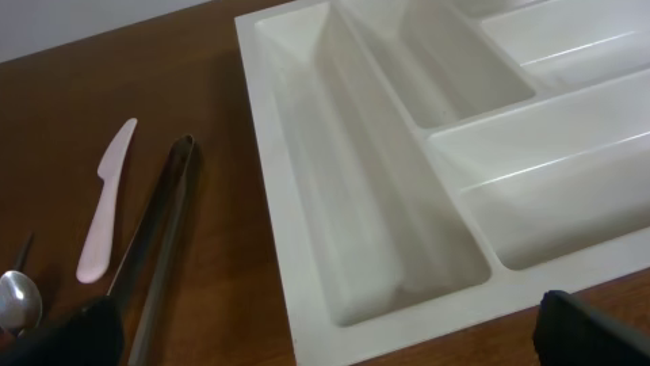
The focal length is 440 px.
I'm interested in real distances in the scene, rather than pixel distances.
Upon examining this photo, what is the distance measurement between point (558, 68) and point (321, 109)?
19.3cm

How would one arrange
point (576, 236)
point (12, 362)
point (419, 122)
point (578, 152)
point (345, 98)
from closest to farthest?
point (12, 362)
point (576, 236)
point (578, 152)
point (419, 122)
point (345, 98)

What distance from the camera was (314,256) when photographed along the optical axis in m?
0.21

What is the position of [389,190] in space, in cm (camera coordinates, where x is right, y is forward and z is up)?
(4.2, 28.9, -0.5)

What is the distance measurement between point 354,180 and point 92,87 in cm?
32.5

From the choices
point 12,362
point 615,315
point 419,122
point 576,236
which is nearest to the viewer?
point 12,362

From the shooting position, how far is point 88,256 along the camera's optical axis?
301mm

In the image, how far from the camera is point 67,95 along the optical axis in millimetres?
461

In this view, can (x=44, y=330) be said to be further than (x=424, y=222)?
No

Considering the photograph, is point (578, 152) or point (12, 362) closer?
point (12, 362)

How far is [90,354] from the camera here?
86 mm

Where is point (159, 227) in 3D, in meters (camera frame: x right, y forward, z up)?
(-0.115, 0.308, -0.030)

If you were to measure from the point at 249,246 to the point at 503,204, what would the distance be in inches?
6.29

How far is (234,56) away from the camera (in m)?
0.45

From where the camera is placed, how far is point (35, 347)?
71mm

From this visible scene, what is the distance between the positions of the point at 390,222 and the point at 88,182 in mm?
248

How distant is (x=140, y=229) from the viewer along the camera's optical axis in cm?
30.8

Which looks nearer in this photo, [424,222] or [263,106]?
[424,222]

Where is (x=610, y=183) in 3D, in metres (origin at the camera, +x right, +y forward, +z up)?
(0.173, 0.262, 0.000)

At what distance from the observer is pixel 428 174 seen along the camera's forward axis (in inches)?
9.33

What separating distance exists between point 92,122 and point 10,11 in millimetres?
232

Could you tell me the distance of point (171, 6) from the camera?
0.55 meters

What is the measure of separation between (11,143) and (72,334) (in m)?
0.43
